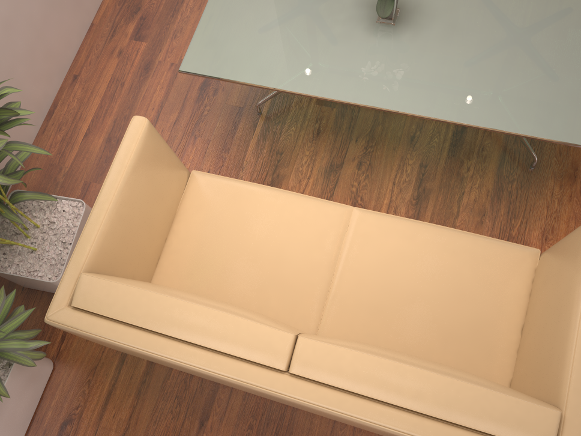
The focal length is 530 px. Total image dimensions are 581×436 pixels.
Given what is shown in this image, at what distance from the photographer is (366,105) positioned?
228cm

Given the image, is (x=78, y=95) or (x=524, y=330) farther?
(x=78, y=95)

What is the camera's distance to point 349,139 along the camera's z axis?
2870mm

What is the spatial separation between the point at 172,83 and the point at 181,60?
0.16 m

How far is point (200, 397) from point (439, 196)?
152 centimetres

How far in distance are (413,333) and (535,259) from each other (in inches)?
22.4

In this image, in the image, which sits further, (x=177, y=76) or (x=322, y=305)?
(x=177, y=76)

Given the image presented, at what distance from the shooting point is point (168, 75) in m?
3.19

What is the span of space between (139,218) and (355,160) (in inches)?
47.5

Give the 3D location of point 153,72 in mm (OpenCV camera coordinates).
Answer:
(-804, -848, 3214)

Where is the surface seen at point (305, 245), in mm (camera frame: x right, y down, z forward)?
(64, 115, 2213)

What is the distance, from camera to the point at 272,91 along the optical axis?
10.0 feet

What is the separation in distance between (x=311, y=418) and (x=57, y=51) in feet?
8.28

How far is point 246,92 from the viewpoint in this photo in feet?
10.1

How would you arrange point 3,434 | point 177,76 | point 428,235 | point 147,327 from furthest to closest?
point 177,76
point 3,434
point 428,235
point 147,327

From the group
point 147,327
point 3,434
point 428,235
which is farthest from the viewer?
point 3,434

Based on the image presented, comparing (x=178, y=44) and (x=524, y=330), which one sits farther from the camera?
(x=178, y=44)

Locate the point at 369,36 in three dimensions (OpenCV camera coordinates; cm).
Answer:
(35, -79, 241)

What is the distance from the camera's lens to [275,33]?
97.8 inches

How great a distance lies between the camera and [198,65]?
2.47m

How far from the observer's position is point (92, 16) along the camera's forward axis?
3427 mm

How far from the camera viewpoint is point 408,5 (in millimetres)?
2452

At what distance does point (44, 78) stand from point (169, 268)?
1602 mm
